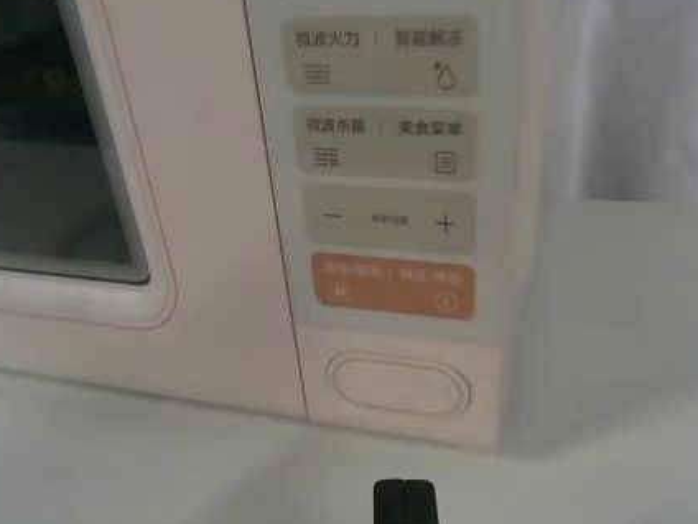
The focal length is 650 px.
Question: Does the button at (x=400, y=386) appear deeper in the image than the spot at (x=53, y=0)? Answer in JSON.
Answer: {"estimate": true}

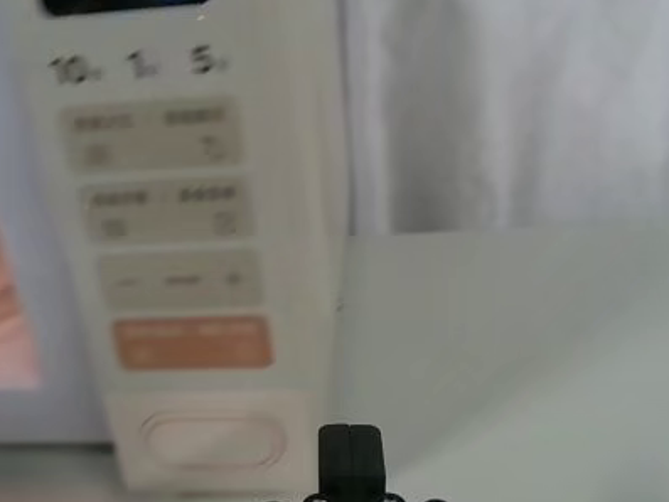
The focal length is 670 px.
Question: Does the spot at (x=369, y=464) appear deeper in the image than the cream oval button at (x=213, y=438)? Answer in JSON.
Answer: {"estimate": false}

